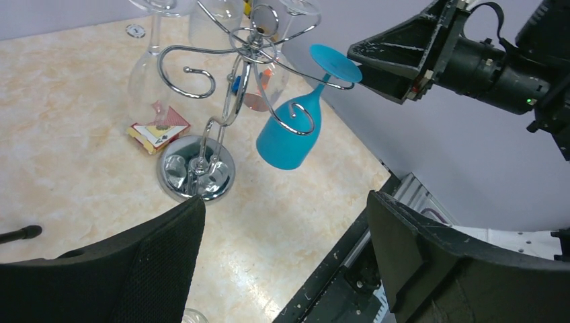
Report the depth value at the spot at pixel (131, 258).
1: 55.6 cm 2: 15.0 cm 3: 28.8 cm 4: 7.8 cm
4
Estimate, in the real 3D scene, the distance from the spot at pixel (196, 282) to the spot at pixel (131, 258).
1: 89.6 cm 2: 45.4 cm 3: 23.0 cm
2
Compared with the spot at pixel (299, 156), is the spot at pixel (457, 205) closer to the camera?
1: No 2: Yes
1
